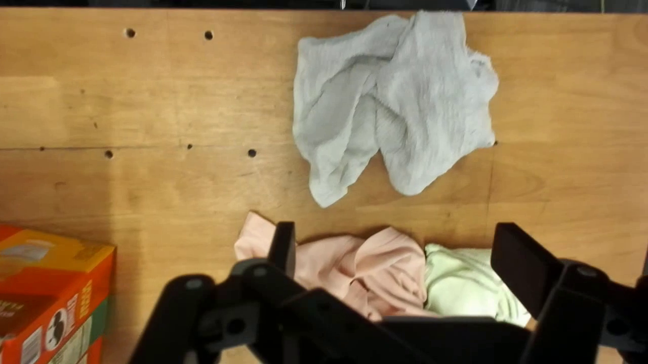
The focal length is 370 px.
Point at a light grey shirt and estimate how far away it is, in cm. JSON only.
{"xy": [430, 101], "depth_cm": 35.1}
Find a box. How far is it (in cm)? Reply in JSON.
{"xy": [56, 288], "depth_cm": 34.5}
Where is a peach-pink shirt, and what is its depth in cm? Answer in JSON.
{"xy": [374, 268], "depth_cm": 43.0}
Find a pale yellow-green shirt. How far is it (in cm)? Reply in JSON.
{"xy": [463, 288], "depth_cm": 44.0}
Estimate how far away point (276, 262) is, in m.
0.12
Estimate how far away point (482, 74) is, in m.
0.37
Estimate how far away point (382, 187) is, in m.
0.45
